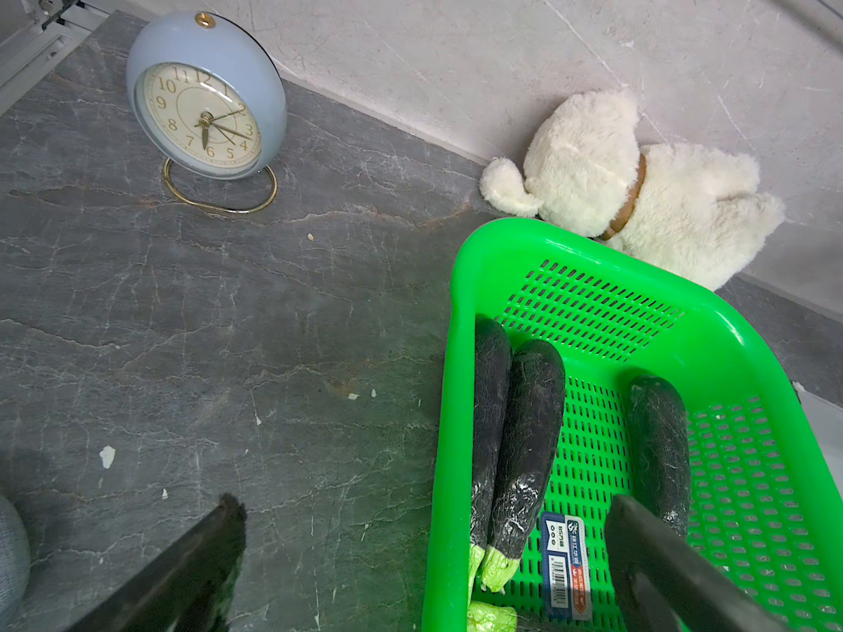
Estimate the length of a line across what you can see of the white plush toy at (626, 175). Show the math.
Actual size ~ 23.0 cm
Opposite edges: (532, 140), (773, 230)
Apparent size = sqrt((773 - 532)**2 + (230 - 140)**2) = 257 px
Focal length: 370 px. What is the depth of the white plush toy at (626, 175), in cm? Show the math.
Distance from the camera = focal length * actual size / apparent size = 370 * 23.0 / 257 = 33.1 cm
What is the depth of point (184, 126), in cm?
23.5
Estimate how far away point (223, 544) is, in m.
0.086
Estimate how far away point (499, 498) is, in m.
0.224
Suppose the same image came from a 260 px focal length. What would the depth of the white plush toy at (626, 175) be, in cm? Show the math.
Distance from the camera = focal length * actual size / apparent size = 260 * 23.0 / 257 = 23.3 cm
